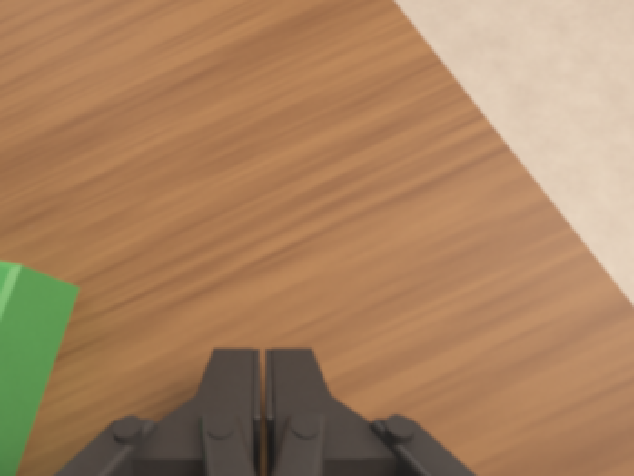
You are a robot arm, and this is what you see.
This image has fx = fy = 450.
### What's the additional depth of the point at 580,209 compared with the point at 20,124? Report lengths in inches.
Around 31.8 in.

### I need to know: is the point at 607,28 nearer the camera than the point at 502,177 is?
Nope.

### Report the depth value at the point at 389,297. Report lengths in inches.
Around 4.6 in.

### How far is the point at 42,309 from where the picture was taken? Report lengths in inches.
Around 4.2 in.

### Find the distance between the point at 224,284 and the camera. Report lengths in inches.
Around 4.7 in.

### So how far is the point at 389,297 from the point at 502,177? Report lengths in inches.
Around 1.7 in.

